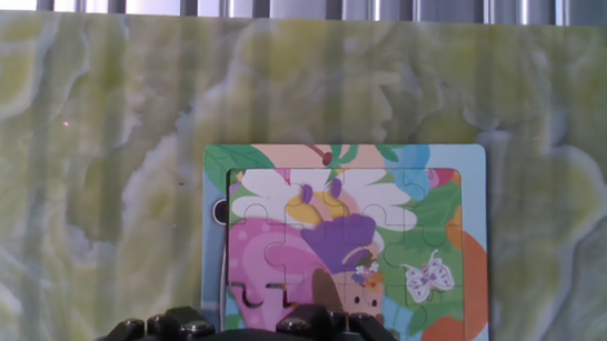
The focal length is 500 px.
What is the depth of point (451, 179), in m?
0.260
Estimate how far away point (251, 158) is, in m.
0.264
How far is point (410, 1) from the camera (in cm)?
27.5
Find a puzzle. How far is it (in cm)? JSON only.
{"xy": [348, 233], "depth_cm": 25.9}
